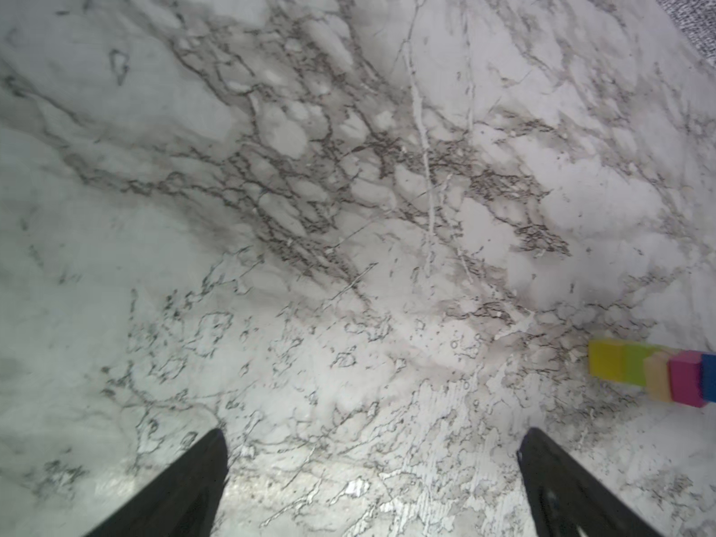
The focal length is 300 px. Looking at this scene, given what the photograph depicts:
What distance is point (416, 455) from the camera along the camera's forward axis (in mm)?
201

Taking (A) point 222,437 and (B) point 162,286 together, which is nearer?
(A) point 222,437

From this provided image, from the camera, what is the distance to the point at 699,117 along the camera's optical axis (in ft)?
1.19

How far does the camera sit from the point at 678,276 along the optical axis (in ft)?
1.07

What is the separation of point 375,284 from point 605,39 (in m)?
0.35

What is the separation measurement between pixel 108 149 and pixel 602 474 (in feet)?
1.43

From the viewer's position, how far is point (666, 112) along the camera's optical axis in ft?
1.10

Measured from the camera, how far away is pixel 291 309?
179 millimetres

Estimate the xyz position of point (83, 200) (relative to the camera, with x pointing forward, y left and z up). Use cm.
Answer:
(15.0, 13.0, 3.0)

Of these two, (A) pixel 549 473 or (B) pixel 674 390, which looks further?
(B) pixel 674 390

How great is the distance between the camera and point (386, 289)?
201 millimetres

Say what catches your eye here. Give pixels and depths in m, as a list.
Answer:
- tower (674, 376): 0.207 m
- marble-patterned table (348, 186): 0.196 m

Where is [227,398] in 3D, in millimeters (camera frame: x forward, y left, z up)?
(164, 70, -66)

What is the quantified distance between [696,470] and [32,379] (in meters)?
0.59

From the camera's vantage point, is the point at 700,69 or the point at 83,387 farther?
the point at 700,69

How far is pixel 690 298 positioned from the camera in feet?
1.10

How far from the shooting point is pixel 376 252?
0.655 ft

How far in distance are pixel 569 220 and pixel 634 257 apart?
104 mm
